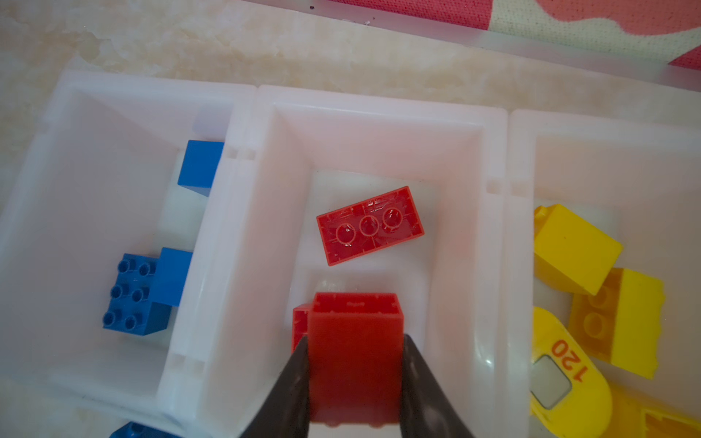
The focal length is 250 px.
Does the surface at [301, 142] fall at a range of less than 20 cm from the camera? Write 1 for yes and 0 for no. 1
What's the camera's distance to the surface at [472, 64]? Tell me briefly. I'd say 21.2 cm.
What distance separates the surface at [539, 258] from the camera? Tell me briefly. Depth: 14.0 cm.
